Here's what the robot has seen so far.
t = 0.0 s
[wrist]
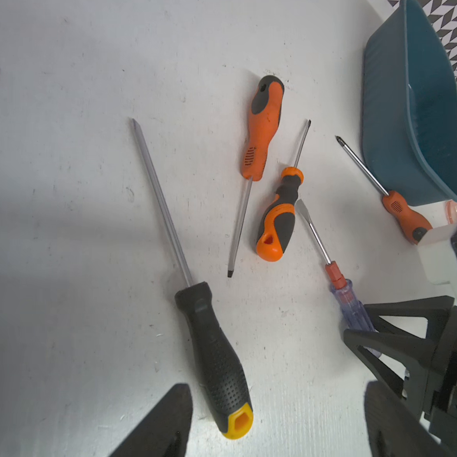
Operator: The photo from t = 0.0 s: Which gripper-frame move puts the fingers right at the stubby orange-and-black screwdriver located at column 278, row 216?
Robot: Right: 1.4 cm, up: 1.1 cm and forward: 11.7 cm.
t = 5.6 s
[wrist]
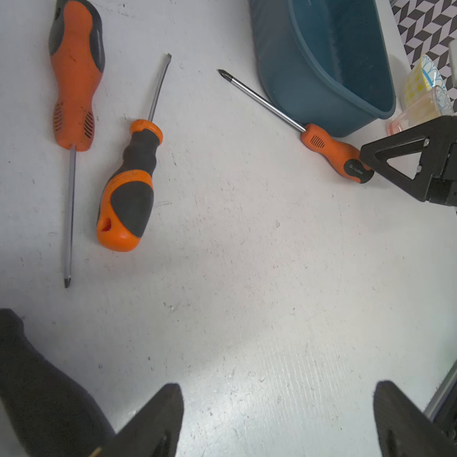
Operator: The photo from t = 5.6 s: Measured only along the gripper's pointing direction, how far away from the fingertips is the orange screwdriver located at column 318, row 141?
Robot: 23.3 cm.
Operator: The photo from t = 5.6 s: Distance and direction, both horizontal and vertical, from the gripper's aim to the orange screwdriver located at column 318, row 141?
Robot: Right: 6.4 cm and up: 4.4 cm.
